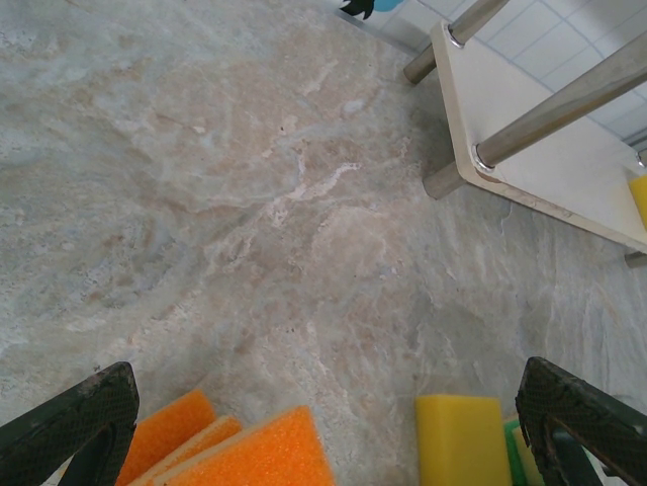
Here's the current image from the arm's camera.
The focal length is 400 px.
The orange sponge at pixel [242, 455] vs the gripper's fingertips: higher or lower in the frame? lower
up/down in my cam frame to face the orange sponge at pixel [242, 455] down
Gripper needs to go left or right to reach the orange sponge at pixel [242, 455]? left
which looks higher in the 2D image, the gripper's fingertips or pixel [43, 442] the gripper's fingertips
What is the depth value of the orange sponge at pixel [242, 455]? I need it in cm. 16.6
